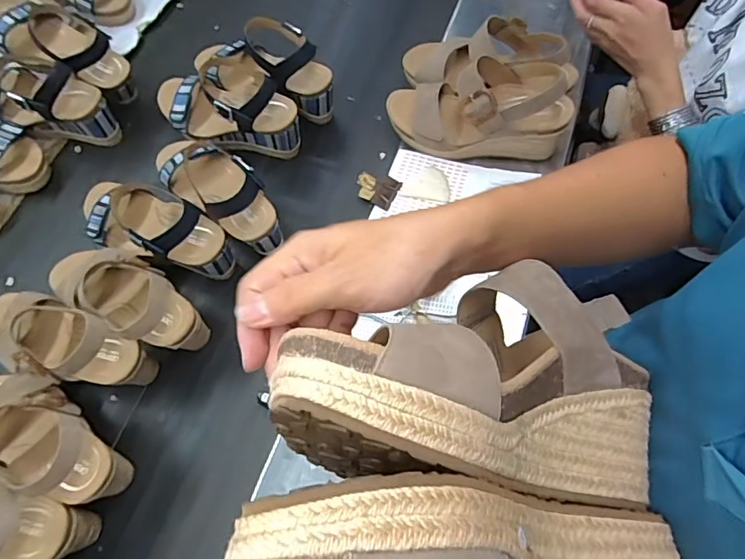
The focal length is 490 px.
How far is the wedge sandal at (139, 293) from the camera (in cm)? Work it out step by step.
Opposite edges: (60, 260), (207, 344)
Actual span ≈ 20.6 cm
Span in the image = √((207 − 60)² + (344 − 260)²) = 169 px
Distance = focal length × actual span ÷ span in the image = 490 × 20.6 ÷ 169 = 59.7 cm
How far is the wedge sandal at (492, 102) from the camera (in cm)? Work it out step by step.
Opposite edges: (386, 110), (576, 110)
Actual span ≈ 25.5 cm
Span in the image = 576 − 386 = 190 px
Distance = focal length × actual span ÷ span in the image = 490 × 25.5 ÷ 190 = 65.8 cm
